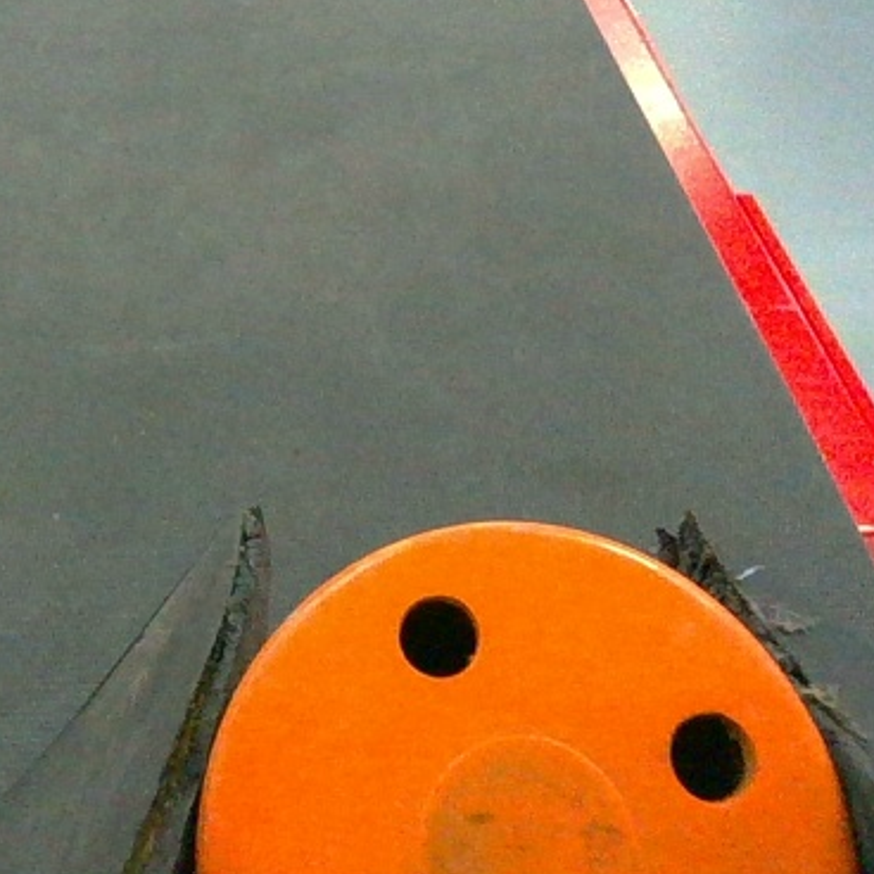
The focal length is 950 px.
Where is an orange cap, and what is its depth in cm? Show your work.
Pixel: (530, 737)
Endpoints: (217, 730), (820, 730)
Size in the image = 820 - 217 = 603 px
Real size ~ 4.4 cm
Depth = focal length * real size / size in the image = 950 * 4.4 / 603 = 6.9 cm
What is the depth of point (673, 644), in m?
0.071
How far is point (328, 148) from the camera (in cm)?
50.1
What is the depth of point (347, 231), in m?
0.456
